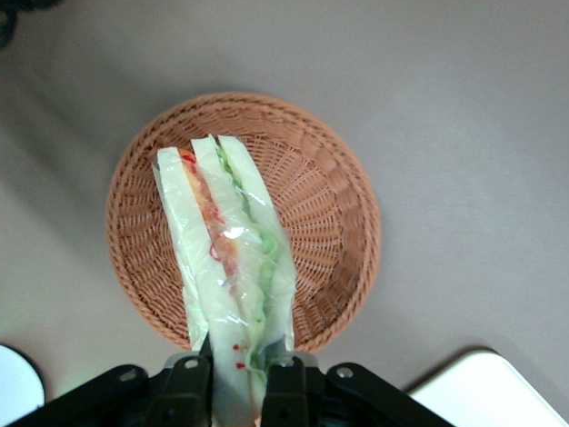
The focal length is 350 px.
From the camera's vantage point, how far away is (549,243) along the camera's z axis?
37.2 cm

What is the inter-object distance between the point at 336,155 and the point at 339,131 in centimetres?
5.9

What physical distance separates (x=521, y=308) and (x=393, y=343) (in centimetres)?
14.7

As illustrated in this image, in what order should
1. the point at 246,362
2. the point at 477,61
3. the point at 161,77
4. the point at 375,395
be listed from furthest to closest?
1. the point at 161,77
2. the point at 477,61
3. the point at 246,362
4. the point at 375,395

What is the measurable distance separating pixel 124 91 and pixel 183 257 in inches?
13.60

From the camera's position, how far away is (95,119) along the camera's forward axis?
41.9 centimetres

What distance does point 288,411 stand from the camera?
0.279 ft

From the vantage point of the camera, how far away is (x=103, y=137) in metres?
0.422

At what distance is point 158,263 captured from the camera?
0.423 metres

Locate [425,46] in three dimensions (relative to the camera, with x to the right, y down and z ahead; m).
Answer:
(0.142, -0.167, 0.353)

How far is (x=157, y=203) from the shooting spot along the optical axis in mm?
413

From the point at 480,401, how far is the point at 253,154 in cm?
39.4

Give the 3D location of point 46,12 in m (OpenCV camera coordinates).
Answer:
(-0.268, -0.227, 0.401)

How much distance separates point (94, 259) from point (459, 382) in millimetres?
479

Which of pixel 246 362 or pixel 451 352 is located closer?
pixel 246 362

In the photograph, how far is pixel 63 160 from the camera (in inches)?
17.15

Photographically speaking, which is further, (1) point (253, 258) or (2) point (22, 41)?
(2) point (22, 41)

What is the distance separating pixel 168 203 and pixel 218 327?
0.054 meters

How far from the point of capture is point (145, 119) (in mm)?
410

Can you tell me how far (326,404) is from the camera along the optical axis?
0.105m

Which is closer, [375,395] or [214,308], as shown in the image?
[375,395]

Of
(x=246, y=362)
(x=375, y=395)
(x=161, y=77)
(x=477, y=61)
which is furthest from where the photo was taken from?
(x=161, y=77)

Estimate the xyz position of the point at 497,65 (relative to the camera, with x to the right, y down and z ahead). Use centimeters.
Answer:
(21.0, -14.6, 34.7)
